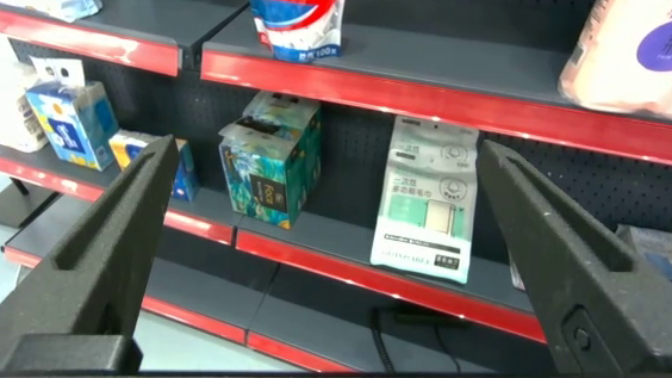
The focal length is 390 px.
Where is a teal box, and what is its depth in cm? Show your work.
Location: (72, 109)
Endpoints: (61, 85), (103, 168)
Apparent size = √((103 - 61)² + (168 - 85)²) = 93 px
True size ≈ 18.9 cm
Depth = focal length × true size / apparent size = 390 × 18.9 / 93 = 79.3 cm
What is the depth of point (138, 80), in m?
0.910
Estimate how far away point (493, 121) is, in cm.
44.2
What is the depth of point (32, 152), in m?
0.915
